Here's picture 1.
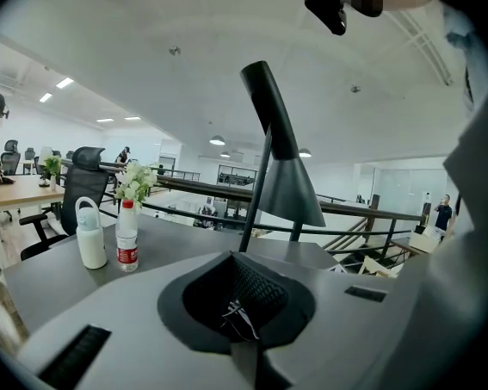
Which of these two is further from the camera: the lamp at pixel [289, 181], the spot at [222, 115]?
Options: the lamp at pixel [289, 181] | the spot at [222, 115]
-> the spot at [222, 115]
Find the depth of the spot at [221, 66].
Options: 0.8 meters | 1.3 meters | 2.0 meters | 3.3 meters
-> 2.0 meters
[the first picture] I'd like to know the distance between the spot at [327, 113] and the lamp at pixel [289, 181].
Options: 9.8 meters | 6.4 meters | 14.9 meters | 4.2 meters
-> 4.2 meters
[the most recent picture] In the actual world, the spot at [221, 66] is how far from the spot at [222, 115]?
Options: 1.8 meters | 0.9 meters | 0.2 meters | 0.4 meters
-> 1.8 meters
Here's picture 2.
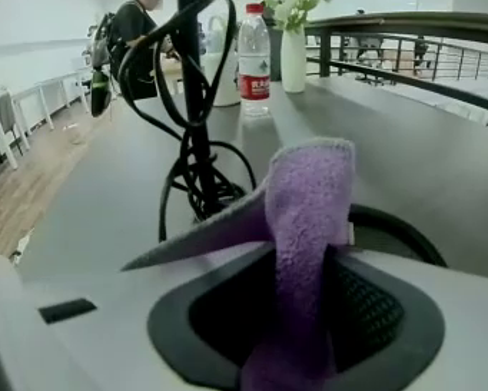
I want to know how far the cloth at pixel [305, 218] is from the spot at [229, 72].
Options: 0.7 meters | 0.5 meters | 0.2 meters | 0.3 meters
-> 0.5 meters
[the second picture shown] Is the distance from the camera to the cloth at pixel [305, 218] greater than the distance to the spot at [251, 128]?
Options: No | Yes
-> No
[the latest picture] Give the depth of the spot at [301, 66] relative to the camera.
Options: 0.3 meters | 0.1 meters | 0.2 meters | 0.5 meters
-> 0.5 meters
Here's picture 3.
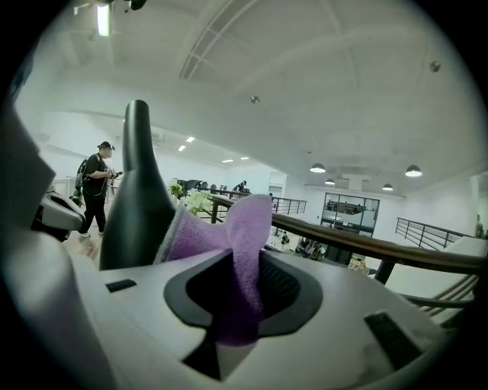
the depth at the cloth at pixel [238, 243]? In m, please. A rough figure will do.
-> 0.1 meters
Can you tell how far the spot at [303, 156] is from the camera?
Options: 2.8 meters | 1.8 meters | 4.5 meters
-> 4.5 meters
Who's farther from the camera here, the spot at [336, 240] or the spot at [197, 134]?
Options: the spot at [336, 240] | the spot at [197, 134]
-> the spot at [197, 134]
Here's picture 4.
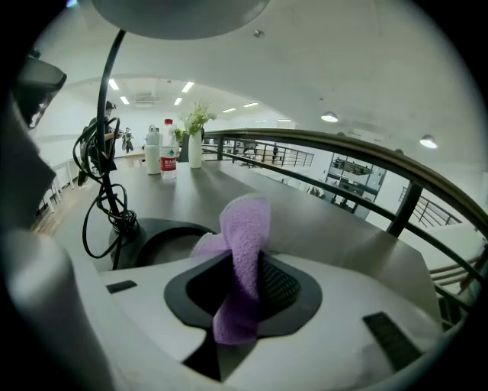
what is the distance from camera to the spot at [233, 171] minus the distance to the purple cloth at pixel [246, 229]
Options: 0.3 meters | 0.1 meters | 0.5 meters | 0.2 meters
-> 0.5 meters
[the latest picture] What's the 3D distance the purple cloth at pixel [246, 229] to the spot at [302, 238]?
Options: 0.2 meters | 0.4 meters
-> 0.2 meters
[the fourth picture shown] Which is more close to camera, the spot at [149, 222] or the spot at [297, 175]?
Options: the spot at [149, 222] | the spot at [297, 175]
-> the spot at [149, 222]
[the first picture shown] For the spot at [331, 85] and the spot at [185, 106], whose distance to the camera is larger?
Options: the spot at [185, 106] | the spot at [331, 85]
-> the spot at [185, 106]
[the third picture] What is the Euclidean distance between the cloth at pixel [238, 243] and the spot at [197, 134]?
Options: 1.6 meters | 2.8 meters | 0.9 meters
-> 2.8 meters
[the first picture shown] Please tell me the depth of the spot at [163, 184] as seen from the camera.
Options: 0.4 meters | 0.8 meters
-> 0.8 meters
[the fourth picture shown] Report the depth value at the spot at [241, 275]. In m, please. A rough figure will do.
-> 0.1 meters
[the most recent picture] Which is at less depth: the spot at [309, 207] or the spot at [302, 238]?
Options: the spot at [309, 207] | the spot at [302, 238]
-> the spot at [302, 238]
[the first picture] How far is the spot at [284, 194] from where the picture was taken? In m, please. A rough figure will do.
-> 0.2 meters
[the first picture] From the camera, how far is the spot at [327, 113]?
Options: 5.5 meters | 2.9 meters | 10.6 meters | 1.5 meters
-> 2.9 meters
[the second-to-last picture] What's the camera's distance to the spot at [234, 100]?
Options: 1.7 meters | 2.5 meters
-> 2.5 meters
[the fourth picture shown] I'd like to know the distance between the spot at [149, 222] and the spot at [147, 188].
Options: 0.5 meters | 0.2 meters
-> 0.2 meters
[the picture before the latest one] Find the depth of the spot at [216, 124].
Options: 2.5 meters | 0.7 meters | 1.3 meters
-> 2.5 meters
